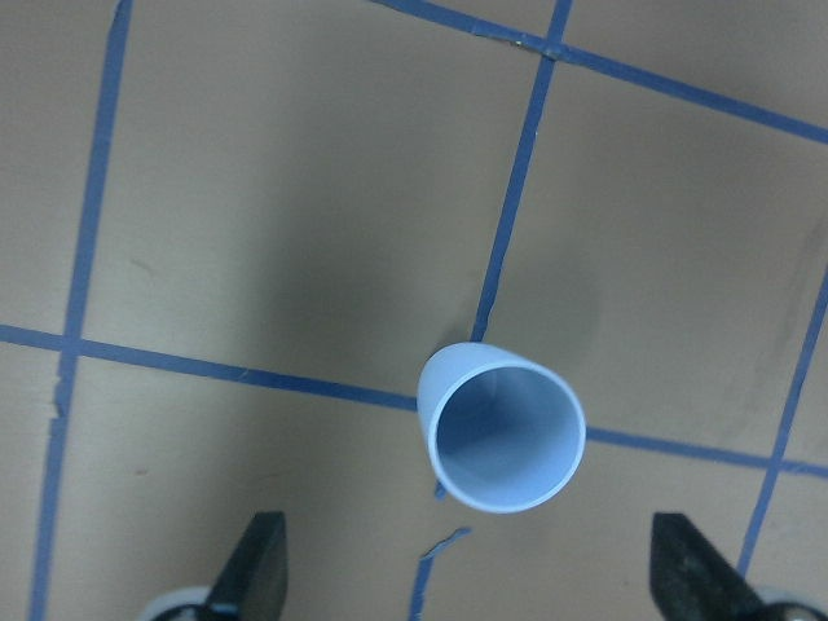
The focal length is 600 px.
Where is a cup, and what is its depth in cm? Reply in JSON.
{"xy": [501, 421], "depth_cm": 38.4}
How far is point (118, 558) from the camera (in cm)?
37.9
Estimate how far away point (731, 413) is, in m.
0.432
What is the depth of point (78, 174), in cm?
34.0
